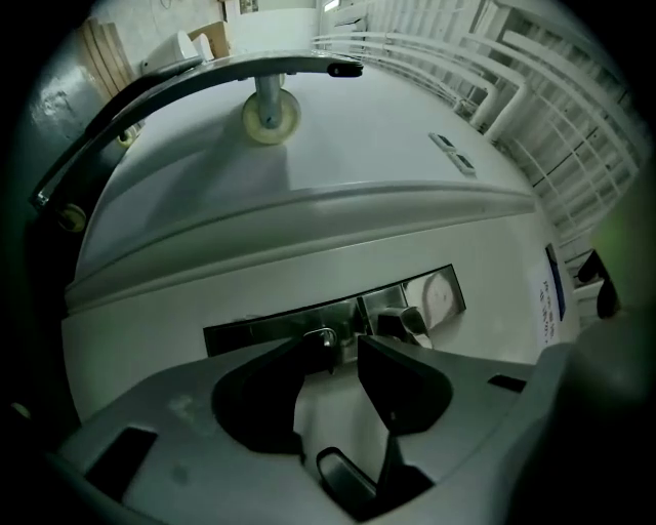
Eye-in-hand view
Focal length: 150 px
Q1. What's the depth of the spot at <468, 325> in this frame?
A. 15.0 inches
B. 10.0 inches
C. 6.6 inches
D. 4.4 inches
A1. C

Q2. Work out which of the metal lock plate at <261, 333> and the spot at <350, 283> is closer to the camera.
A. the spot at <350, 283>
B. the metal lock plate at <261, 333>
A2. B

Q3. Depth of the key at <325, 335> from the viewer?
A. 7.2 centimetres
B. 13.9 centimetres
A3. B

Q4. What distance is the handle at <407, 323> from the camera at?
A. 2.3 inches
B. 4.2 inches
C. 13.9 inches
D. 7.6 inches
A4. B

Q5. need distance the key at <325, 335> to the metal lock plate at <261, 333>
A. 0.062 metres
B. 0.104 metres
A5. A

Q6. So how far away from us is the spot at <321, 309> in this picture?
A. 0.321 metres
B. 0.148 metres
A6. B

